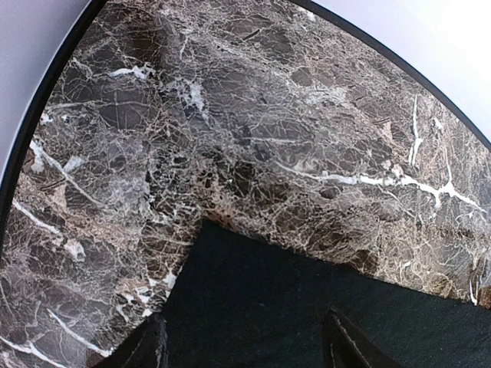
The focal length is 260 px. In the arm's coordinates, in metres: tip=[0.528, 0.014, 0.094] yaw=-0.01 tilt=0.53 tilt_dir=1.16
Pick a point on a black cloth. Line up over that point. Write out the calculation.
Black cloth: at (249, 303)
Spot straight below the gripper: (219, 276)
Offset right in the image ~ 0.019 m
Offset up in the image ~ -0.021 m
Image right, in the arm's axes = (cos(yaw), sin(yaw)) = (cos(-0.01), sin(-0.01)) = (1.000, -0.010)
Image up, in the arm's axes = (-sin(yaw), cos(yaw)) = (0.010, 1.000)
Move = offset right * image right + offset up * image up = 0.019 * (1.000, -0.010) + (-0.021) * (0.010, 1.000) = (0.019, -0.021) m
New position = tip + move = (0.528, 0.014) + (0.019, -0.021) = (0.547, -0.007) m
Length of the move = sqrt(0.019**2 + (-0.021)**2) = 0.028 m
Lined up before the move (within 0.02 m)? 0.028 >= 0.02, so no
